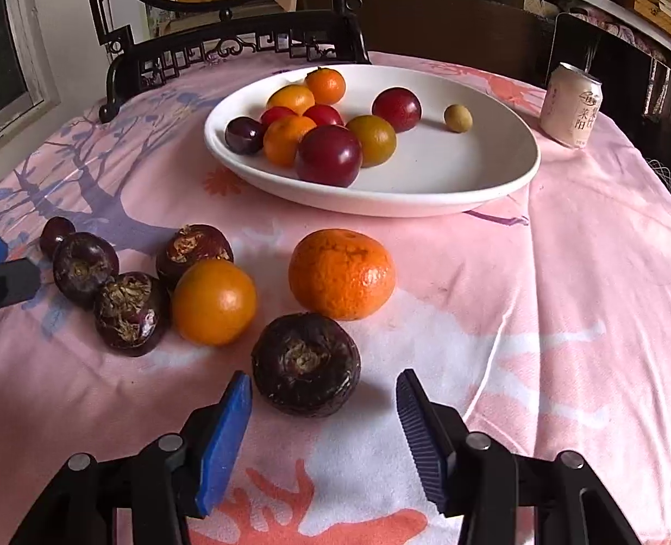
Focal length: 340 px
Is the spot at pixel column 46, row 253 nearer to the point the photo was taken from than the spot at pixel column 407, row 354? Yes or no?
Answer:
No
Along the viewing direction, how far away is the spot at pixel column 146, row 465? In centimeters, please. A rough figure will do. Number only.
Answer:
6
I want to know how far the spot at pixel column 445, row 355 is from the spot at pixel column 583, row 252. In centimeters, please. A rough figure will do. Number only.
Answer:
13
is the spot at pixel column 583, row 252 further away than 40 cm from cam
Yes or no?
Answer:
No
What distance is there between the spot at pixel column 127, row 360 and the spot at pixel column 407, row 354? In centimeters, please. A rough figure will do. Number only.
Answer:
13
